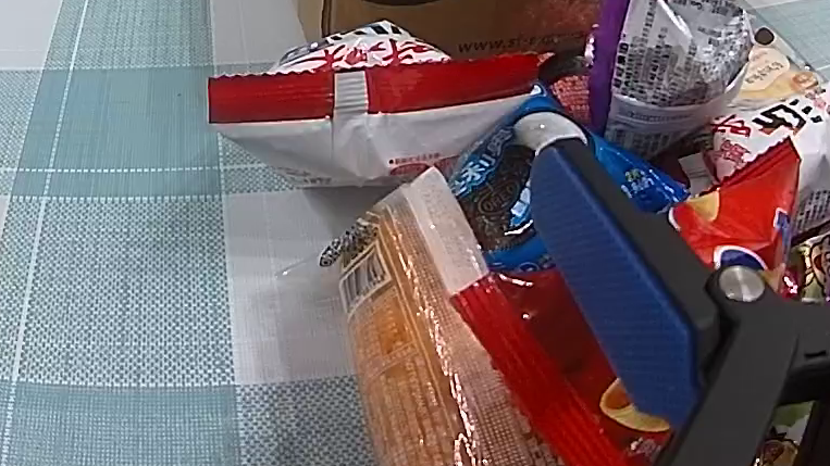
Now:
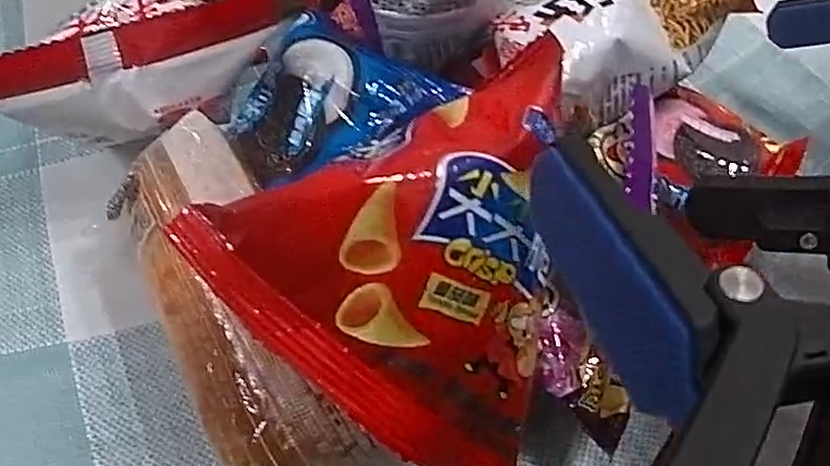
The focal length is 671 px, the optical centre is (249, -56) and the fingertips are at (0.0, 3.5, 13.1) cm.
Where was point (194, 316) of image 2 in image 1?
[423, 382]
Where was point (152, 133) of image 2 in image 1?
[381, 183]
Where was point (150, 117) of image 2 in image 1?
[383, 167]
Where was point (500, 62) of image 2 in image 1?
[724, 162]
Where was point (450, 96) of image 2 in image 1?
[672, 188]
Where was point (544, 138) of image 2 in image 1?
[783, 239]
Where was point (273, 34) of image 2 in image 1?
[519, 102]
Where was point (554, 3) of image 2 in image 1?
[771, 113]
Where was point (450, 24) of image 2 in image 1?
[678, 119]
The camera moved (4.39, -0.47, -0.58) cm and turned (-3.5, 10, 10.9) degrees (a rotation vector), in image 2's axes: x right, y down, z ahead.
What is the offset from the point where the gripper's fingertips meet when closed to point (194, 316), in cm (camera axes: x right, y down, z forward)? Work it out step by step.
Match in image 1: (423, 382)
Lens distortion: too large to triangulate
Estimated depth ~ 13.3 cm
Right of the camera ~ -1.2 cm
Down from the camera ~ 8.3 cm
From the fingertips = (right, down, depth) - fingertips = (-1.2, 8.3, 13.3) - (0.0, 3.5, 13.1) = (-1.2, 4.8, 0.2) cm
If I closed now, would that point be between the fingertips? no
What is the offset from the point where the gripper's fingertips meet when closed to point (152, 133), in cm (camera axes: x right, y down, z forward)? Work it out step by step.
Match in image 1: (381, 183)
Lens distortion: too large to triangulate
Estimated depth ~ 18.9 cm
Right of the camera ~ -2.8 cm
Down from the camera ~ 5.5 cm
From the fingertips = (right, down, depth) - fingertips = (-2.8, 5.5, 18.9) - (0.0, 3.5, 13.1) = (-2.8, 2.0, 5.8) cm
If I closed now, would that point be between the fingertips? no
